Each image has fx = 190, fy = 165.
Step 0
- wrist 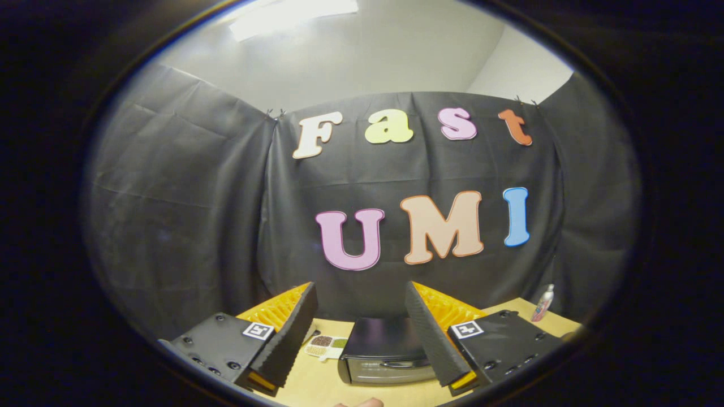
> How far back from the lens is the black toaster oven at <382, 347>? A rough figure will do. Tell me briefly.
Close to 0.34 m.
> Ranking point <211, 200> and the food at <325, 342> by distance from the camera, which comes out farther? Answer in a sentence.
Point <211, 200> sits farther back.
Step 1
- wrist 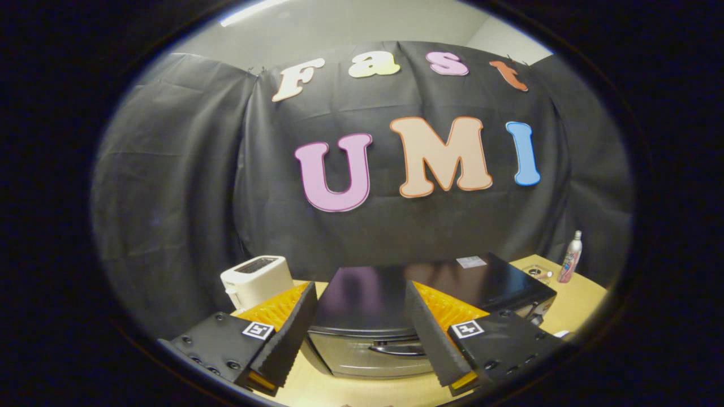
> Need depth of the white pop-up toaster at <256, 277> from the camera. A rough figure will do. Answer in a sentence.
It's about 0.36 m away.
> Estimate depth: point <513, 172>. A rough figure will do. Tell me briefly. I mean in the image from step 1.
About 0.54 m from the camera.
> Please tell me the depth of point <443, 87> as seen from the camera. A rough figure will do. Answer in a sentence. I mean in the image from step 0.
That's 1.07 m.
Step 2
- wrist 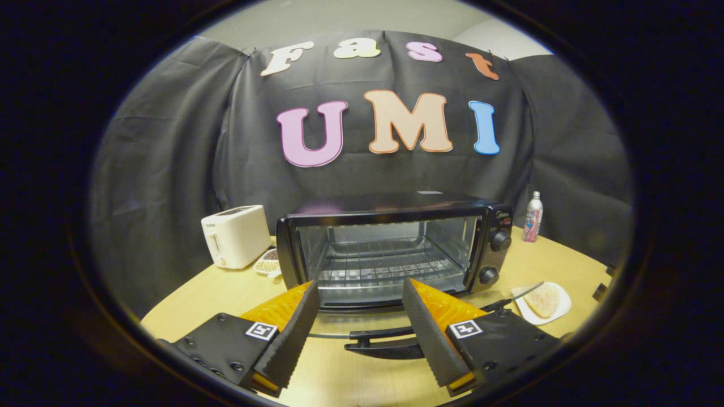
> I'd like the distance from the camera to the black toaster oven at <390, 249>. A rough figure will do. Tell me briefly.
0.44 m from the camera.
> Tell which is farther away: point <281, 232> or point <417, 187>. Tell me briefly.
Probably point <417, 187>.
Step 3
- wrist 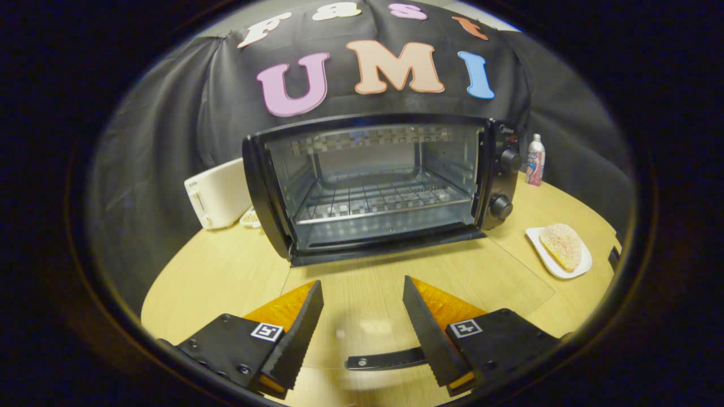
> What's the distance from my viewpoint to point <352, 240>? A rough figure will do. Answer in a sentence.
Its depth is about 0.24 m.
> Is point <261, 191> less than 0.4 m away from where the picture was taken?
yep
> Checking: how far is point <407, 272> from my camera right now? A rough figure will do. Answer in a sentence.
It's about 0.22 m away.
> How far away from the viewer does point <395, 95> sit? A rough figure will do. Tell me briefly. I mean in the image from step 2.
Somewhere near 0.63 m.
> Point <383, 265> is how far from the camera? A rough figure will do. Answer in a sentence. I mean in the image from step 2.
That's 0.37 m.
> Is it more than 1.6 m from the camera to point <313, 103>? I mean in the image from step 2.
nope
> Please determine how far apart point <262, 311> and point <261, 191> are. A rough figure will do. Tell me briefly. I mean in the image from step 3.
approx 0.14 m
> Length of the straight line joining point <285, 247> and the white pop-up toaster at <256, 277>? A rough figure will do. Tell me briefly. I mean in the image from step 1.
Just about 0.36 m.
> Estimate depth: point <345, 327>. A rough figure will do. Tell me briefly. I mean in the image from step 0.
Approximately 0.65 m.
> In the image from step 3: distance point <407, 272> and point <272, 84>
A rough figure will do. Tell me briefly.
roughly 0.82 m
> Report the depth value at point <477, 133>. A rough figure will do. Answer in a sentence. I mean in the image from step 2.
Point <477, 133> sits about 0.67 m away.
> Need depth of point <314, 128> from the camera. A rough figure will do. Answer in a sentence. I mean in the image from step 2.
The depth is 0.66 m.
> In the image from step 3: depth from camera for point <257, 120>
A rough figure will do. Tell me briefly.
0.56 m.
